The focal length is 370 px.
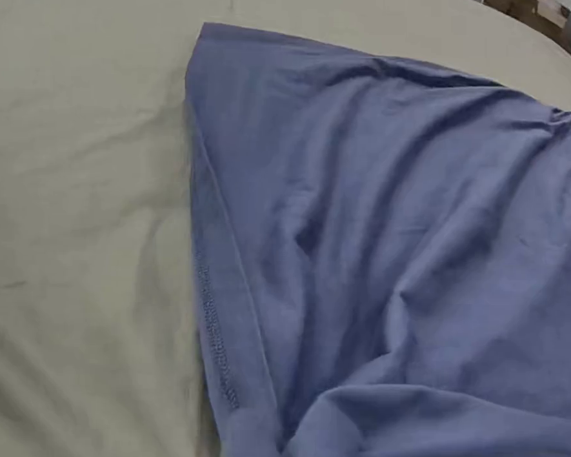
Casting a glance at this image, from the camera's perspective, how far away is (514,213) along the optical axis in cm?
26.3

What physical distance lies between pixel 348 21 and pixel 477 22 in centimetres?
48.5

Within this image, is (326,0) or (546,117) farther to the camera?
(326,0)

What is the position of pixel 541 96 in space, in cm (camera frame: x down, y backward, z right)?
(-23.7, -49.1, 41.0)

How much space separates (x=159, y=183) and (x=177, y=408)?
0.456 feet

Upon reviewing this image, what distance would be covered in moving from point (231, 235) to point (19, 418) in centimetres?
14.8

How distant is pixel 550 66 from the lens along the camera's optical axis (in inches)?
26.60

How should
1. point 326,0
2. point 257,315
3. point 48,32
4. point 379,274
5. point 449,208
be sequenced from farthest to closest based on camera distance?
point 326,0 → point 48,32 → point 449,208 → point 379,274 → point 257,315

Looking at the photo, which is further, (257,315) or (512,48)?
(512,48)

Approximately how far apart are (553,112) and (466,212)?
311 mm

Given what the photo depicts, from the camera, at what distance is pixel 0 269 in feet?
0.57

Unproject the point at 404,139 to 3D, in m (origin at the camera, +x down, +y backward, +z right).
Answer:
(-0.076, -0.292, 0.097)

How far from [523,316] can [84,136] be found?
1.093ft

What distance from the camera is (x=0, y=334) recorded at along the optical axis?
150mm

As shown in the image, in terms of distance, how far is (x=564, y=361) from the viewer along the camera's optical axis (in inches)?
7.45

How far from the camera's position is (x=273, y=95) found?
1.006ft

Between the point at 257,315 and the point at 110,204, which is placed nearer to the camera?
the point at 257,315

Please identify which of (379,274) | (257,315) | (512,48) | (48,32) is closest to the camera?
(257,315)

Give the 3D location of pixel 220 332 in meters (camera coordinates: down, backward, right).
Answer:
(0.048, -0.166, -0.031)

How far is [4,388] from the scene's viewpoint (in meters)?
0.14

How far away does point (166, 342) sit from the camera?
0.17 metres

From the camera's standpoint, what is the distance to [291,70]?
32.9 cm

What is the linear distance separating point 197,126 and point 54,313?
6.59 inches
